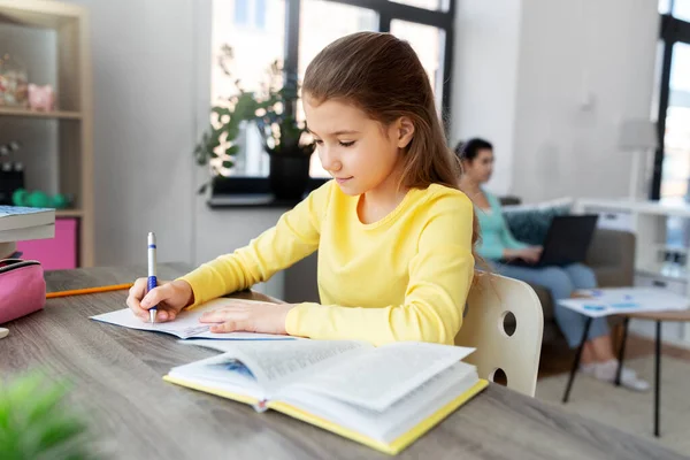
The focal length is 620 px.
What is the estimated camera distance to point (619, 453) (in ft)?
1.74

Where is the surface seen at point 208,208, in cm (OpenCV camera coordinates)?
(-65, -10, 294)

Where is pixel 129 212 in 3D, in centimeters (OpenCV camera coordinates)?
(-95, -8, 271)

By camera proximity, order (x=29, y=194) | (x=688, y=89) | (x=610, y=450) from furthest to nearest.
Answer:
1. (x=688, y=89)
2. (x=29, y=194)
3. (x=610, y=450)

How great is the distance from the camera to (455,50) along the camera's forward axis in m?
4.02

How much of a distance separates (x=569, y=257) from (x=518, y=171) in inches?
42.3

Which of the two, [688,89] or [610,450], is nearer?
[610,450]

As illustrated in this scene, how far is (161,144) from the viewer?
2.77 meters

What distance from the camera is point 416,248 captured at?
1.00m

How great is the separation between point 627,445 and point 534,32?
11.8 feet

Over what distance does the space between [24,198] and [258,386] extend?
195 centimetres

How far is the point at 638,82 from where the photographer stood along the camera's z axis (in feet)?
14.5

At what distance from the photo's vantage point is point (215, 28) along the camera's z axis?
2.93m

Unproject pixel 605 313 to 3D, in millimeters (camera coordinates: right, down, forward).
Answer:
(897, 287, 2119)

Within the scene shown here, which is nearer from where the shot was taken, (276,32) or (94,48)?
(94,48)

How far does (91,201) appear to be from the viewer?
2.30 metres

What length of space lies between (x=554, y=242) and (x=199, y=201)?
5.37 ft

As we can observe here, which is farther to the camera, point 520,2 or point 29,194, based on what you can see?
point 520,2

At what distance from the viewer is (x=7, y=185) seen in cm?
226

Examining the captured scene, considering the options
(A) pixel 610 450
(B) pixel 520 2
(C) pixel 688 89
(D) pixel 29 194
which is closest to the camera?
(A) pixel 610 450

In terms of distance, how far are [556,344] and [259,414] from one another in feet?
9.48

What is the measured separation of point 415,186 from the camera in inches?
42.1

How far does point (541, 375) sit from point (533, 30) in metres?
2.15
